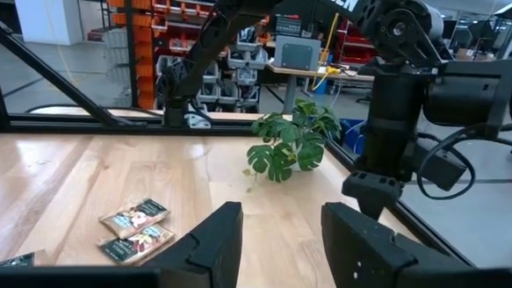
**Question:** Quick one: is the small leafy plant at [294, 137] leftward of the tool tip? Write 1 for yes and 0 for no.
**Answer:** 0

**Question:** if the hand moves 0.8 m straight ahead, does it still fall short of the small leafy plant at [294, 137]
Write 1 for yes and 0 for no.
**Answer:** 0

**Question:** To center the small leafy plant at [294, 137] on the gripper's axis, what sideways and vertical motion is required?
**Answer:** 0.061 m right and 0.088 m down

